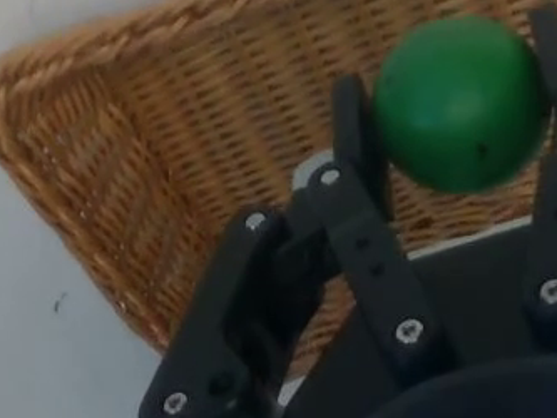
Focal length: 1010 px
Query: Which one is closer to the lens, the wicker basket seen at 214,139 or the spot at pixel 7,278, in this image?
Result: the wicker basket seen at 214,139
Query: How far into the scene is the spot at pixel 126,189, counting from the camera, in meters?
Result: 0.437 m
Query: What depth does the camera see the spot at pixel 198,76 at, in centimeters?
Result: 42.1 cm
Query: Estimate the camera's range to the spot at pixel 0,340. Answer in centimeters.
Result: 55.6 cm
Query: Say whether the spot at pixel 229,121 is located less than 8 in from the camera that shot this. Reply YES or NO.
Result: NO
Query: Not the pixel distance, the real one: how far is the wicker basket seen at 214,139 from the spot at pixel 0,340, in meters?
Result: 0.197 m
